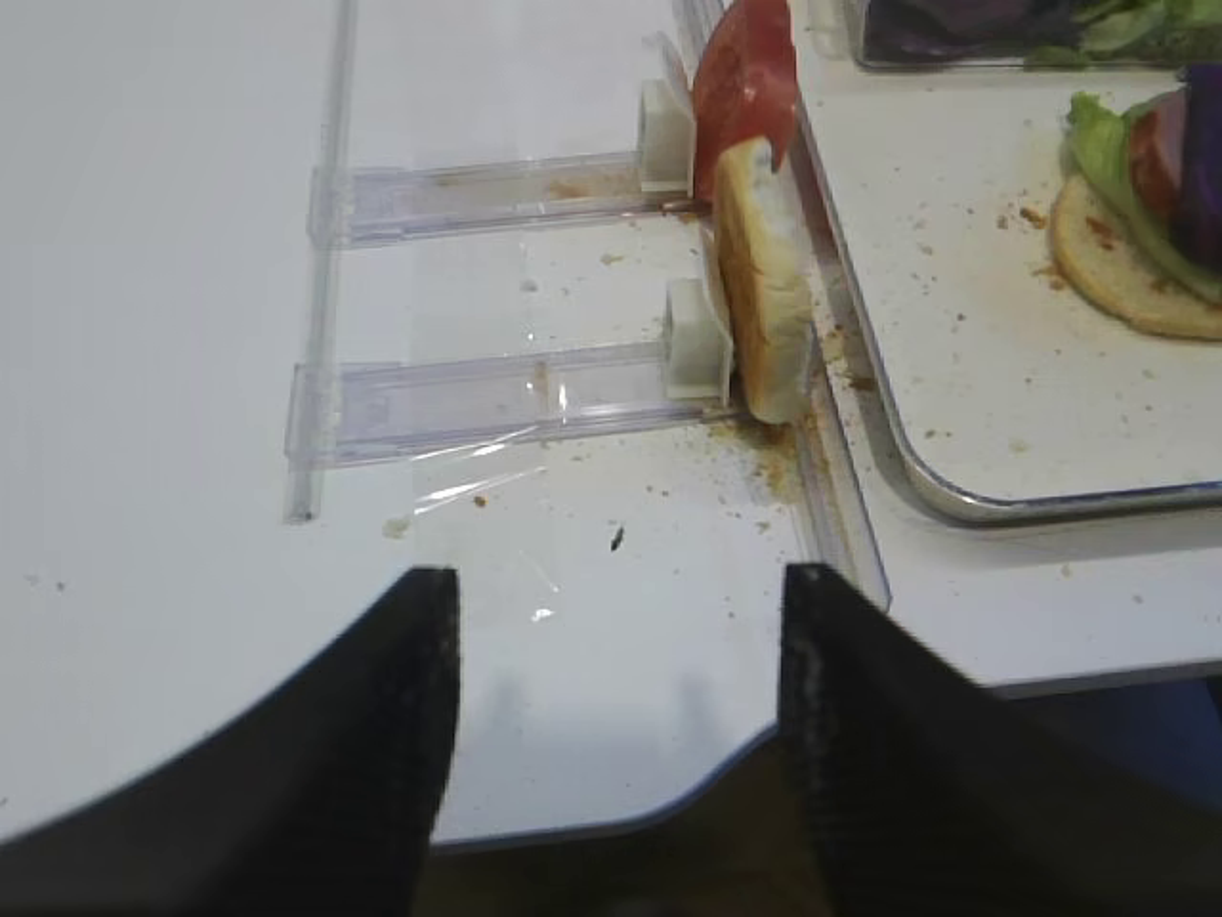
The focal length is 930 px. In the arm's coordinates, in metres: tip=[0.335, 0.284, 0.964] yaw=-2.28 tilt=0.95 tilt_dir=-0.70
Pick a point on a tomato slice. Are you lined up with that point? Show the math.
Tomato slice: pixel (745, 94)
Going straight down, the gripper lands at: (622, 843)
Offset right in the picture ≈ 0.046 m
Offset up in the picture ≈ 0.236 m
Picture right, in the arm's axes = (cos(yaw), sin(yaw)) = (cos(-2.28), sin(-2.28)) = (-0.651, -0.759)
Picture up, in the arm's axes = (-sin(yaw), cos(yaw)) = (0.759, -0.651)
Move = offset right × picture right + offset up × picture up = 0.046 × (-0.651, -0.759) + 0.236 × (0.759, -0.651) = (0.149, -0.189) m
Target = tip + move = (0.335, 0.284) + (0.149, -0.189) = (0.484, 0.095) m
Distance to move = √(0.149² + (-0.189)²) = 0.241 m
Lined up (within 0.02 m)? 0.241 ≥ 0.02, so no
